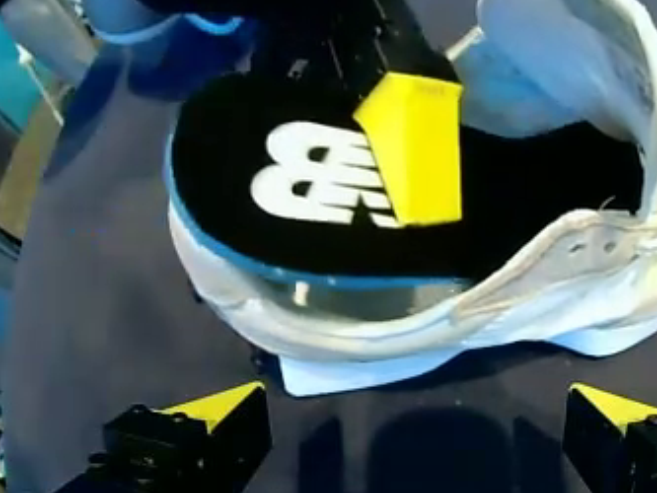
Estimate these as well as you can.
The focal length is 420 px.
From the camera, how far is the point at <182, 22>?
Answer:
0.37 m
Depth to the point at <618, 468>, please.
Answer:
0.06 m
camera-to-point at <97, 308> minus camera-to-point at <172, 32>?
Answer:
-0.11 m
